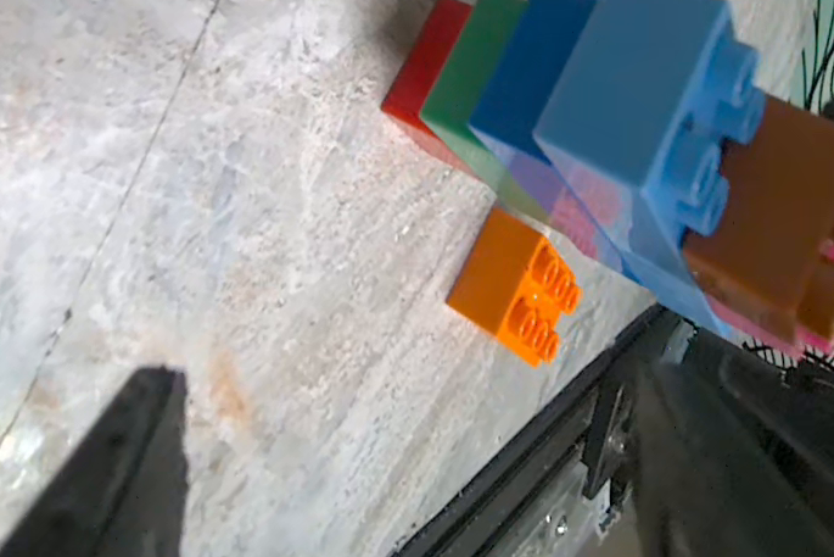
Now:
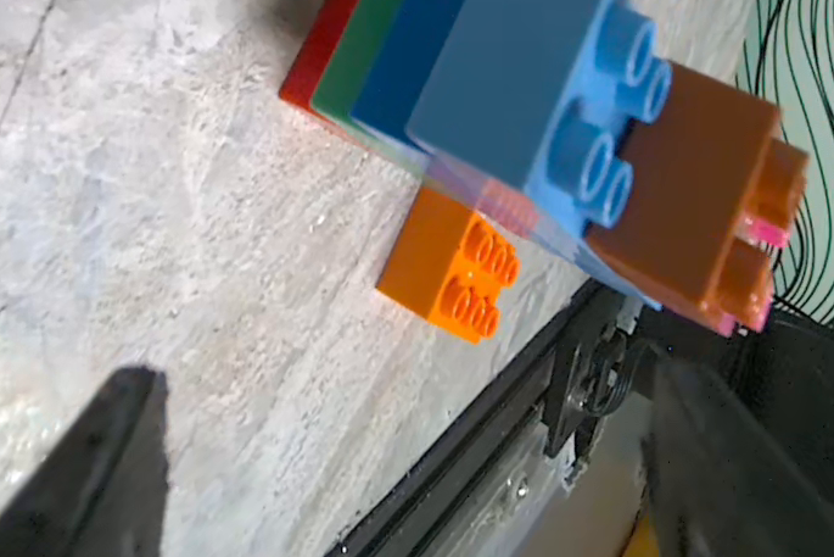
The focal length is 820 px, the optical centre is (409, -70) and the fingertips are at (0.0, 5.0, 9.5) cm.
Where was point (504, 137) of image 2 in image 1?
[626, 143]
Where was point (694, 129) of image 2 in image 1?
[785, 154]
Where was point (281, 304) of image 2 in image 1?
[366, 307]
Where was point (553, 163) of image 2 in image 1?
[669, 169]
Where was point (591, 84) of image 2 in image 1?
[698, 105]
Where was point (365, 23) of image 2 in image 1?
[473, 44]
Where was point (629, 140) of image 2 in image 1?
[727, 158]
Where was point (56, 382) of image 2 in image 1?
[183, 353]
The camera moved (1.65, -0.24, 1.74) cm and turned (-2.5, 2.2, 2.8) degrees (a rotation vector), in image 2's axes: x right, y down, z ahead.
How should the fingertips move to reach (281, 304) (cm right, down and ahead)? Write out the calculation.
Match in image 1: (366, 307)
Lens distortion: small
Without the rotation = (366, 307) rotated by (2.5, -2.2, -2.8) degrees = (353, 268)
Shift in x = 353 - 281 = 72 px
Pixels from centre = 353 - 409 = -56 px
Depth = (focal length * move right - pixels from centre * move ahead) / shift = (820 * 1.65 - (-56) * 1.74) / 72 = (1353 - (-97.44)) / 72 = 1450.44 / 72 = 20.1 cm
Right of the camera ≈ -3.1 cm
Down from the camera ≈ 8.6 cm
Offset = (right, down, depth) - fingertips = (-3.1, 8.6, 20.1) - (0.0, 5.0, 9.5) = (-3.1, 3.6, 10.6) cm
Between the fingers? no
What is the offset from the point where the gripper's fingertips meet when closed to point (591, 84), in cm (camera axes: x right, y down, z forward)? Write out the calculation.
Match in image 1: (698, 105)
Lens distortion: small
Without the rotation = (698, 105) rotated by (2.5, -2.2, -2.8) degrees = (668, 53)
Shift in x = 668 - 591 = 77 px
Pixels from centre = 668 - 409 = 259 px
Depth = (focal length * move right - pixels from centre * move ahead) / shift = (820 * 1.65 - 259 * 1.74) / 77 = (1353 - 450.66) / 77 = 902.34 / 77 = 11.7 cm
Right of the camera = (x - centre x) * depth / focal length = (591 - 409) * 11.7 / 820 = 2.6 cm
Down from the camera = (y - centre y) * depth / focal length = (84 - (-70)) * 11.7 / 820 = 2.2 cm
Offset = (right, down, depth) - fingertips = (2.6, 2.2, 11.7) - (0.0, 5.0, 9.5) = (2.6, -2.8, 2.2) cm
Between the fingers? no
